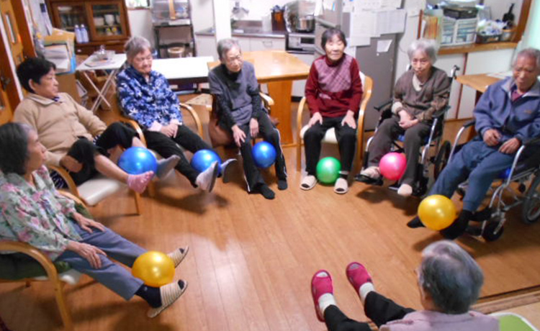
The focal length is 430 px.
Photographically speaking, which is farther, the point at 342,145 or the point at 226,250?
the point at 342,145

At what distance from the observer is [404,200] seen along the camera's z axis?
124 inches

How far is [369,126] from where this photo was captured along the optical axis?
4.32m

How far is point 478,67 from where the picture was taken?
4.26 m

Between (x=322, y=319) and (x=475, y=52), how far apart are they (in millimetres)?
3414

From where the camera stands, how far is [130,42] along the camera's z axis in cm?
304

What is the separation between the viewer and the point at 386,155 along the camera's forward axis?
302 centimetres

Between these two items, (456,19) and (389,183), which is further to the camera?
(456,19)

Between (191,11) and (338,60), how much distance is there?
3231 mm

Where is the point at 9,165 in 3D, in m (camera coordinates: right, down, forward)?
(-1.11, 0.00, 1.84)

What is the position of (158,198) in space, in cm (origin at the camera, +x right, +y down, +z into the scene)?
(-84, 25, 327)

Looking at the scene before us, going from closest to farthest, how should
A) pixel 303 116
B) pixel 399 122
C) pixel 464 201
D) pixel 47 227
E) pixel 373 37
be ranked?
pixel 47 227 → pixel 464 201 → pixel 399 122 → pixel 373 37 → pixel 303 116

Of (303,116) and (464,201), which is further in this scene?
(303,116)

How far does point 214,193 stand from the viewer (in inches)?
130

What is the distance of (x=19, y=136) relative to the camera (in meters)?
1.84

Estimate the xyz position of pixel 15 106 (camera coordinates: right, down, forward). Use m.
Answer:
(-2.01, -0.47, 3.40)

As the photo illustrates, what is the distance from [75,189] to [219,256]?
0.91 metres

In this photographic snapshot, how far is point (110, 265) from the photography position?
6.63 feet

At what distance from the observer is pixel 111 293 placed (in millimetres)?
2348

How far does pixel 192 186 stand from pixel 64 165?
3.54 feet

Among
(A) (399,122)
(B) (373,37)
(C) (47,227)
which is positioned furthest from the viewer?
(B) (373,37)

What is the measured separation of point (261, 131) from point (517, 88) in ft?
5.78

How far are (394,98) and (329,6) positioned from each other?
1549 mm
